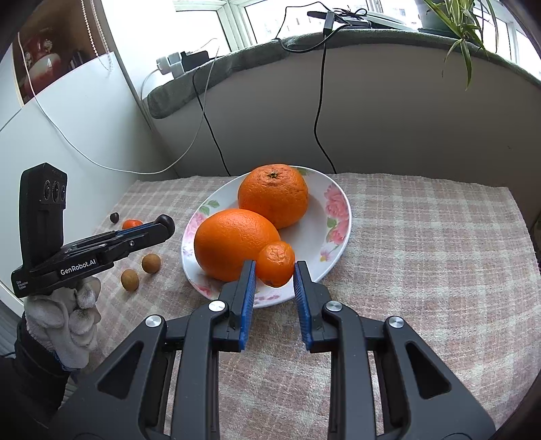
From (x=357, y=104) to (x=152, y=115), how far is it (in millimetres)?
509

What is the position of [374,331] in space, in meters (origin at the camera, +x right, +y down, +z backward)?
(0.040, 0.046, -0.064)

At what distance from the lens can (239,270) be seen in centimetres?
15.6

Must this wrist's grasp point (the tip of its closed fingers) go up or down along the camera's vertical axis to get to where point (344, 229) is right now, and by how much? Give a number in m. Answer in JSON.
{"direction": "up", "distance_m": 0.023}

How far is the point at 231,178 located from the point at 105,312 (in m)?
0.302

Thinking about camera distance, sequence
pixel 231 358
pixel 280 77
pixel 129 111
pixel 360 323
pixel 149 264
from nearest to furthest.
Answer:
pixel 360 323, pixel 231 358, pixel 149 264, pixel 280 77, pixel 129 111

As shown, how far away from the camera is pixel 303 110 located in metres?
0.339

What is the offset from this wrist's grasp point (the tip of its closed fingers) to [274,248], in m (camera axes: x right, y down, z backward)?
(0.001, -0.016, 0.008)

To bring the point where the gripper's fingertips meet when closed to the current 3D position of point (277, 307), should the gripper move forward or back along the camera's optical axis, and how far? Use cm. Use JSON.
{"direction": "forward", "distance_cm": 4.1}

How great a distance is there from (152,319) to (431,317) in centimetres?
19.1

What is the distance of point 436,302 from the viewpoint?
0.123m

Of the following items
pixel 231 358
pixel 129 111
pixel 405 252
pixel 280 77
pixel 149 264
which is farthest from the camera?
pixel 129 111

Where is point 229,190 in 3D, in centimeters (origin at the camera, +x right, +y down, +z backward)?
(-5.6, -3.1, -26.6)

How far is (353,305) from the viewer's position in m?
0.151

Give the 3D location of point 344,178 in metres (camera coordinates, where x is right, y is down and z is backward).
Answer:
(0.097, -0.048, -0.266)

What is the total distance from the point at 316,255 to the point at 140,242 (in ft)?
0.516

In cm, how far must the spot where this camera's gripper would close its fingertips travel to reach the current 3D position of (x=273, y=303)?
3.0

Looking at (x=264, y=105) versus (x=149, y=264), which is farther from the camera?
(x=264, y=105)

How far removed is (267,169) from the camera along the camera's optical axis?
209mm

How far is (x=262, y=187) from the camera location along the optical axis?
7.59 inches

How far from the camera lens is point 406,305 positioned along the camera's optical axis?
0.134m

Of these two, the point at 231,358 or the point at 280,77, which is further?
the point at 280,77

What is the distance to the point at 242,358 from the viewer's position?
14.3 centimetres

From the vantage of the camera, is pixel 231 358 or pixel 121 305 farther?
pixel 121 305

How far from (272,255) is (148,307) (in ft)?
0.628

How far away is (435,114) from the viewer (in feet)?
0.798

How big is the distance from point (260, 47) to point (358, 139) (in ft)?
0.801
